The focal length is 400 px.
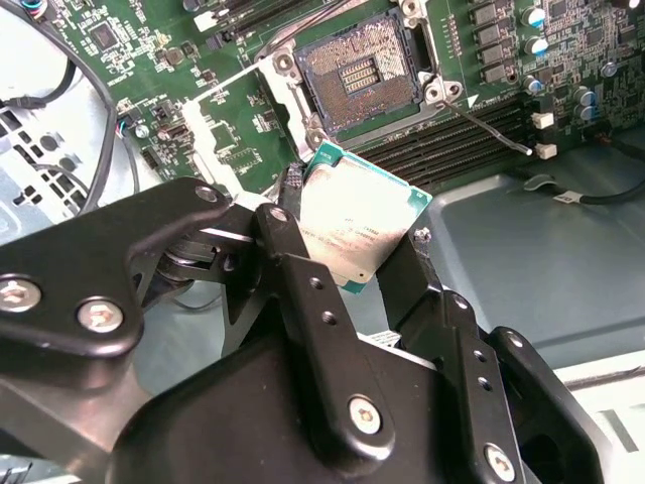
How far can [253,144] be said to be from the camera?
0.248m

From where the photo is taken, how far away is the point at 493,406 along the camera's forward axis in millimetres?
81

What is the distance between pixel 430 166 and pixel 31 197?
0.216 meters

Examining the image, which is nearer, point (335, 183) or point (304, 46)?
point (335, 183)

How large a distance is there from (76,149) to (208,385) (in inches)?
9.96

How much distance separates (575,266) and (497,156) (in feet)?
0.298

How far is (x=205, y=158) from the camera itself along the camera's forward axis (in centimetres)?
19.8

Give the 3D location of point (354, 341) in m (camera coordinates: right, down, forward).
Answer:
(0.007, 0.020, 0.078)

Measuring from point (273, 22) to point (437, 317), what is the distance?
0.571ft

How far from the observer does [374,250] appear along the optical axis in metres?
0.150

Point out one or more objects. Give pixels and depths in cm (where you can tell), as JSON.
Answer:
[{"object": "cpu", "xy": [355, 217], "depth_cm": 14.5}, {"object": "thin wire locking lever", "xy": [512, 144]}]

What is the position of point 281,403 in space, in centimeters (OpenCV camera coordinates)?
(-0.7, 2.8, 6.7)

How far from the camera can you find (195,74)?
22.4cm

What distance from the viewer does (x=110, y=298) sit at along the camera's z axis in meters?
0.067

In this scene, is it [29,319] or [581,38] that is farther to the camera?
[581,38]

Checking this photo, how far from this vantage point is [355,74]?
0.220 meters

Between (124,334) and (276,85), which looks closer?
(124,334)

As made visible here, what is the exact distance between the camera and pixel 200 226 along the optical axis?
0.102 meters
